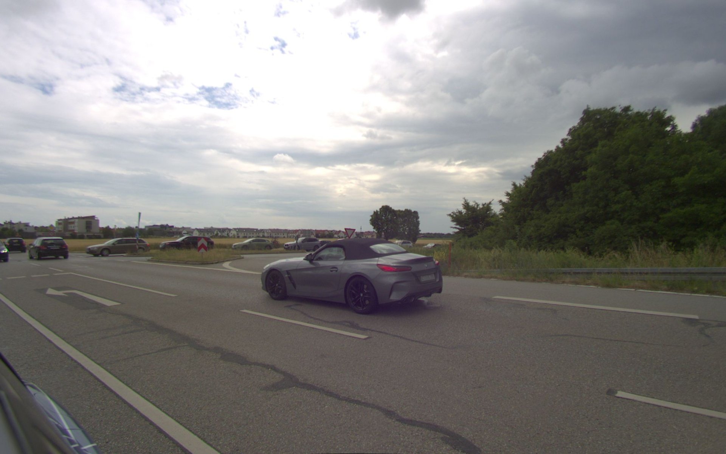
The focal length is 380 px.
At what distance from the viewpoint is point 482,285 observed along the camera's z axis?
595cm

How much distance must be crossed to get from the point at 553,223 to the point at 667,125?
30.9 ft

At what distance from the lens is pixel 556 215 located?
22.0 m

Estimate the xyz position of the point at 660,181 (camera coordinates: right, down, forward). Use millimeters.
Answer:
(14244, -2040, 17715)

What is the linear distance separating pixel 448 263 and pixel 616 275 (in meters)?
7.02

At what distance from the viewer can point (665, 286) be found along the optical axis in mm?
8977

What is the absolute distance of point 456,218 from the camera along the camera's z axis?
43.7 meters

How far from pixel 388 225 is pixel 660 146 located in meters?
54.3

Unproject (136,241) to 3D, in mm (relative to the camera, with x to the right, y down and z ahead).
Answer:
(-17184, 1163, 29304)

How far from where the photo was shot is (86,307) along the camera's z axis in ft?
27.3

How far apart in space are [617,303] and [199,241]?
59.7 feet

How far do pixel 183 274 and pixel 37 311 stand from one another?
6980mm

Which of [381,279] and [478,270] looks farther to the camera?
[381,279]

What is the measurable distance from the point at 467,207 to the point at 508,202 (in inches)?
553

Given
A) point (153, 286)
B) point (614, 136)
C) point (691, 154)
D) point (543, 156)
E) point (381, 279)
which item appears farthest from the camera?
point (543, 156)

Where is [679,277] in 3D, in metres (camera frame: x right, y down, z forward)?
(7.66, 1.19, 8.97)

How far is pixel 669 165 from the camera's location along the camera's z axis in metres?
18.0

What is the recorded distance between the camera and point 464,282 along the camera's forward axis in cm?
568

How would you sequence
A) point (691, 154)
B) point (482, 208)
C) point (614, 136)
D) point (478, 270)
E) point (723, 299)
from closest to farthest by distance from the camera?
point (478, 270) < point (723, 299) < point (691, 154) < point (614, 136) < point (482, 208)

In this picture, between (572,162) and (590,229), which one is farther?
(572,162)

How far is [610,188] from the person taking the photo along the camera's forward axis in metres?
19.4

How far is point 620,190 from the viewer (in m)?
18.5

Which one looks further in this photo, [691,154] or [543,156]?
[543,156]
